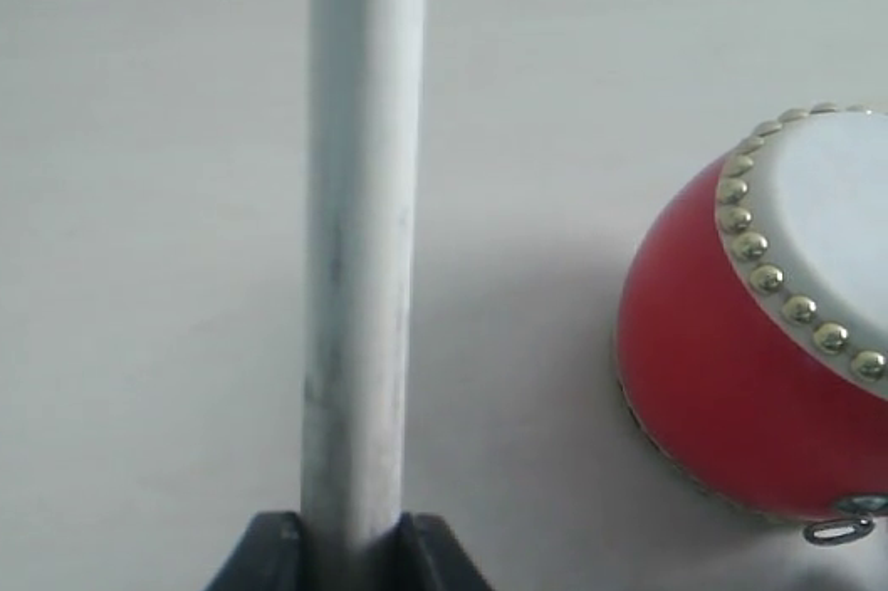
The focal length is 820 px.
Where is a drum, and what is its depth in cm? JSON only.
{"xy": [751, 328], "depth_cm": 25.2}
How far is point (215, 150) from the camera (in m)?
0.376
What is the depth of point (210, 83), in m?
0.398
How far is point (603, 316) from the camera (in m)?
0.357
